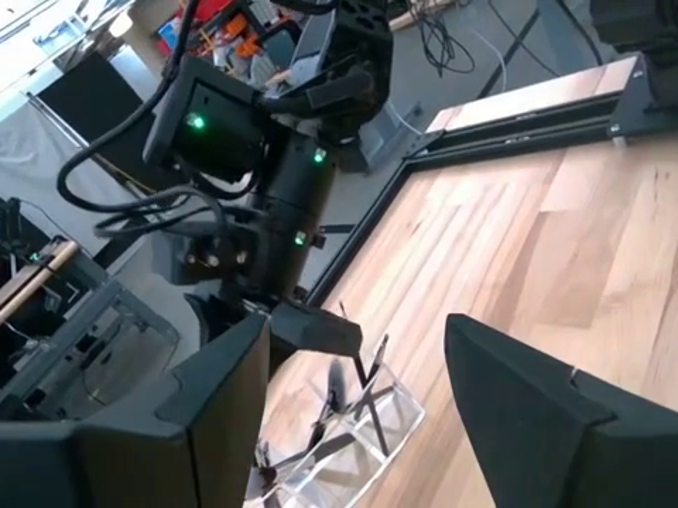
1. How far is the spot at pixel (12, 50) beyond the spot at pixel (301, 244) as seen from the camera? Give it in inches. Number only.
148.8
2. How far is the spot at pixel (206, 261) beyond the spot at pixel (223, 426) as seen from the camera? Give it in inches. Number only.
8.0
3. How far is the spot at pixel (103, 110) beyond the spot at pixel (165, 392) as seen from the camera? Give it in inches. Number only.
168.7
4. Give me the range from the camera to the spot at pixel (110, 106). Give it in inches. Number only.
173.4
